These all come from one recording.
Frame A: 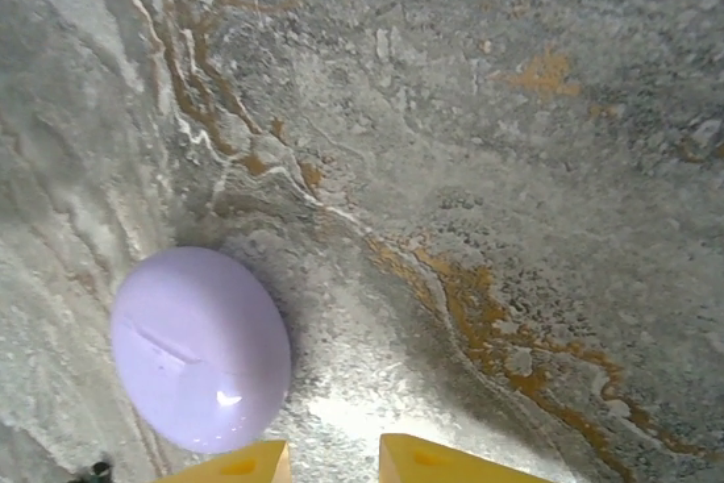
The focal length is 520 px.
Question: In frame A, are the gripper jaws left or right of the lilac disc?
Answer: right

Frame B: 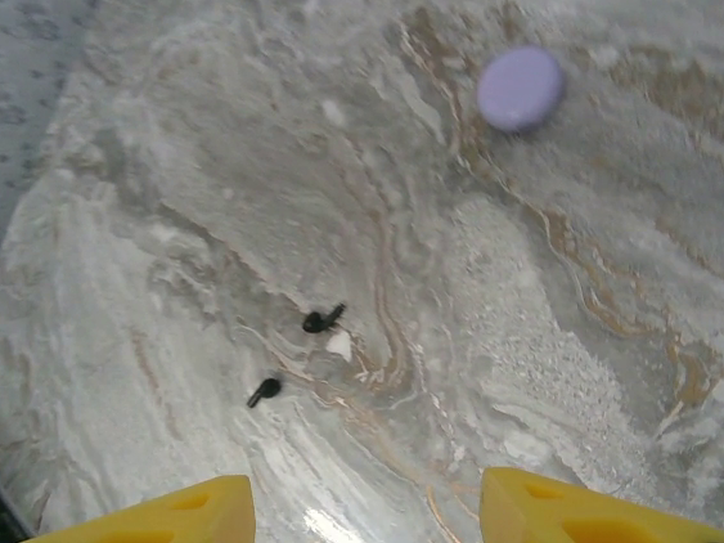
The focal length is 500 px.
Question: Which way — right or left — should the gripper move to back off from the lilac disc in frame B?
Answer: left

